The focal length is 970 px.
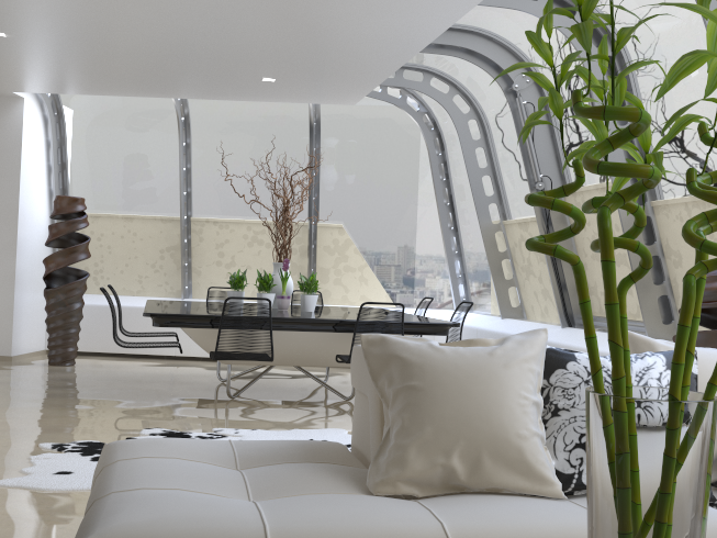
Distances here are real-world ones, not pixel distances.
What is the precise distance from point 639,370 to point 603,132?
1519mm

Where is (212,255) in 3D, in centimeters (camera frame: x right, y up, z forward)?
(-179, 17, 1197)

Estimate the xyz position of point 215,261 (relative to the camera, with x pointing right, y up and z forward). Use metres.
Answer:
(-1.75, 0.09, 12.00)

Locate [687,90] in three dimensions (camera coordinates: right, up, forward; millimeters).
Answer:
(2152, 1166, 6315)

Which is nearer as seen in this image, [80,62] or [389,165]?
[80,62]

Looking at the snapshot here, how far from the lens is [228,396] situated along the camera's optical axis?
27.3 ft

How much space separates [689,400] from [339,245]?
10317 millimetres

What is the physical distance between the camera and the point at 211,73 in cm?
893

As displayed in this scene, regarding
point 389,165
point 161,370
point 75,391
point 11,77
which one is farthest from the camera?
point 389,165

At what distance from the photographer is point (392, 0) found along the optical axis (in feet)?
20.7

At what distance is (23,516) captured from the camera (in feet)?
13.9

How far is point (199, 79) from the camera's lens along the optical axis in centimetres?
926

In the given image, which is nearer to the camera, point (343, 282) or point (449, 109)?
point (449, 109)

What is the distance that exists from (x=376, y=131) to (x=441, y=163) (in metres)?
0.87

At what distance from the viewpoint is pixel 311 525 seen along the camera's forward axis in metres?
2.45

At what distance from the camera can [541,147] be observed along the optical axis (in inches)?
331

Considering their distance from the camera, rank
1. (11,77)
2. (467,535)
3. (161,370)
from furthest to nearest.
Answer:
(161,370) → (11,77) → (467,535)

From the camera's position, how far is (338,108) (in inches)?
446

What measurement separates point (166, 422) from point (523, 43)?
421 cm

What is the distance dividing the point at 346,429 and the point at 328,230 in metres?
5.10

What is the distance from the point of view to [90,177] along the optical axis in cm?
1186

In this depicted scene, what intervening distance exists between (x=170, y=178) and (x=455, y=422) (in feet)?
31.0

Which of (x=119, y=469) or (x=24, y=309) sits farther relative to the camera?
(x=24, y=309)
